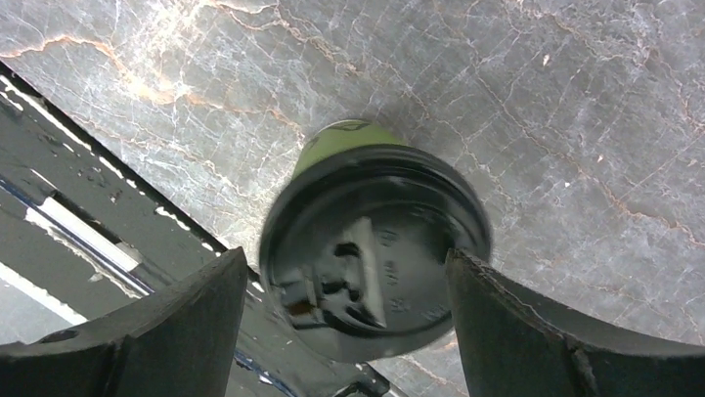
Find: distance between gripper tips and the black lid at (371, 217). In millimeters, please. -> 17
